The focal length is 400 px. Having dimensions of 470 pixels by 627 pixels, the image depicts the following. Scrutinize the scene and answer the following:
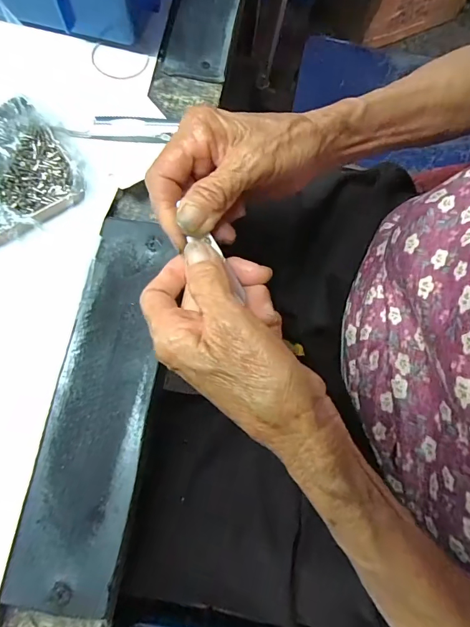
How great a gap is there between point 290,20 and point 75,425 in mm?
1387

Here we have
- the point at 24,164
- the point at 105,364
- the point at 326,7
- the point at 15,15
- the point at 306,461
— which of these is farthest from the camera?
the point at 326,7

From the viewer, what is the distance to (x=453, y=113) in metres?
0.280

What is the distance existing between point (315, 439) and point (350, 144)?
0.180 metres

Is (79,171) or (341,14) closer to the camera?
(79,171)

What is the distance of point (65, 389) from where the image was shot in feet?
0.757

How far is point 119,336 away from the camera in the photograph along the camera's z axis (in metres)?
0.241

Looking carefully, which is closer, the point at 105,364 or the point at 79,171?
the point at 105,364

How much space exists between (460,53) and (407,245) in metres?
0.152

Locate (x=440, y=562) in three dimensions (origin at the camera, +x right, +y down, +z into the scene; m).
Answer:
(0.093, 0.112, 0.205)

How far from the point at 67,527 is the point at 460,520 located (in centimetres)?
21.1

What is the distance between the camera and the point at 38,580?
20.9 cm

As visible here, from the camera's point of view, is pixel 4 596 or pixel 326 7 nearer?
pixel 4 596

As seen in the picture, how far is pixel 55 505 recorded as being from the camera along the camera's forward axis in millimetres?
217

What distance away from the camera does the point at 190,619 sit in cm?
31.2

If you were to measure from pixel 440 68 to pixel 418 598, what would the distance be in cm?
30.8

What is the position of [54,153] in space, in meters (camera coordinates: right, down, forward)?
(-0.130, -0.116, 0.270)

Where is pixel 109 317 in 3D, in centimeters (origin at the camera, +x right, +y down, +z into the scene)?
(-7.8, 0.1, 24.4)

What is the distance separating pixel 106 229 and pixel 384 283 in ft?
0.653

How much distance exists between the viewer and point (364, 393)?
11.36 inches

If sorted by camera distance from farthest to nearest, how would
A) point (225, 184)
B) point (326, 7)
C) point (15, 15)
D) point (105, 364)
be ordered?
point (326, 7), point (15, 15), point (105, 364), point (225, 184)

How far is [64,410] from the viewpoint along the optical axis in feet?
0.749

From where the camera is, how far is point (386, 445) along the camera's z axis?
0.283m
